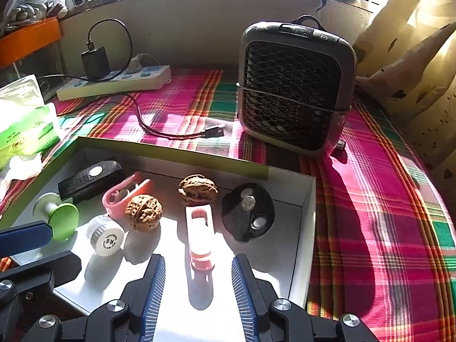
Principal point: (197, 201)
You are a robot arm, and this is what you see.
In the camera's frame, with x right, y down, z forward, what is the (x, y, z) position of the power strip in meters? (-0.076, -0.218, 0.367)
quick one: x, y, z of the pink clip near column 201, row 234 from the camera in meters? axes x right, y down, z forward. (0.004, 0.021, 0.154)
